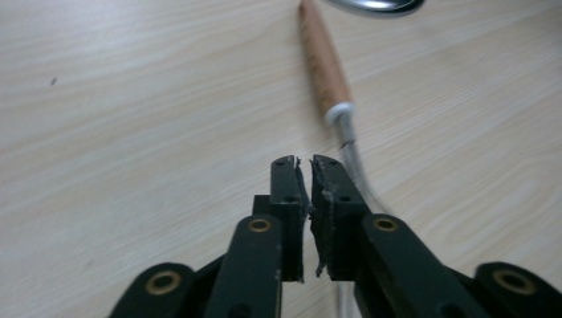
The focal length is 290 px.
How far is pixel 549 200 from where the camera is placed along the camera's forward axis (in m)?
0.204

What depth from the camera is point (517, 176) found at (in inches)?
8.24

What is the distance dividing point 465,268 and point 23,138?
0.258 meters

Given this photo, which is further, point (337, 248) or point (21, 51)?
point (21, 51)

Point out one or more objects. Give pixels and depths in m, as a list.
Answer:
- handle (324, 65): 0.203 m

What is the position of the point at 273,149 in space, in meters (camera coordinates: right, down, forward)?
(-0.005, -0.006, 0.180)

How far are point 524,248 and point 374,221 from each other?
17.7 cm

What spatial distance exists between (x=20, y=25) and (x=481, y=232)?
32.5 cm

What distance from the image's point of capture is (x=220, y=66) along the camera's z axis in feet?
0.662

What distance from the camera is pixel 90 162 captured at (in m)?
0.154

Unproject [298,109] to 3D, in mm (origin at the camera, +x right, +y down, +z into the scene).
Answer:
(12, -34, 198)

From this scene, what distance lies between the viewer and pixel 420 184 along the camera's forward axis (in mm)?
189

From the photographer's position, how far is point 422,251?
0.061m

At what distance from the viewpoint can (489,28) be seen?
0.297 meters

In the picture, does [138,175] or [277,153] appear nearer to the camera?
[138,175]

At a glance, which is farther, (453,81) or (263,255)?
(453,81)

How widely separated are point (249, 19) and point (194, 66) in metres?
0.069

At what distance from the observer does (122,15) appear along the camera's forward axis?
0.207 m
